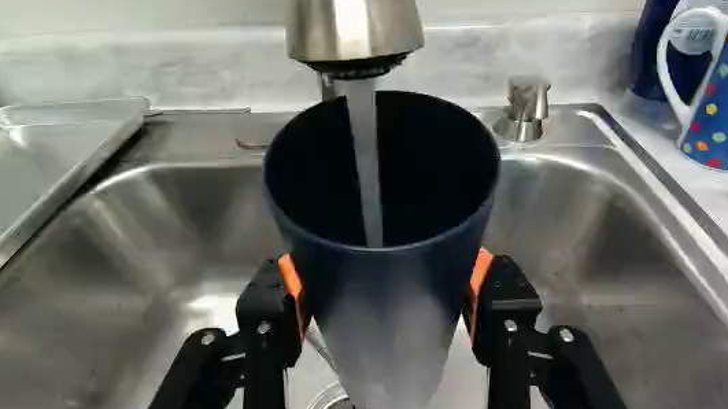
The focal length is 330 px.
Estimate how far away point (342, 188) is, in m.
0.158
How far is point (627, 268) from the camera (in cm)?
28.6
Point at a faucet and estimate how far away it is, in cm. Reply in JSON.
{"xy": [518, 124], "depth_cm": 35.2}
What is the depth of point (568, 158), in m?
0.330
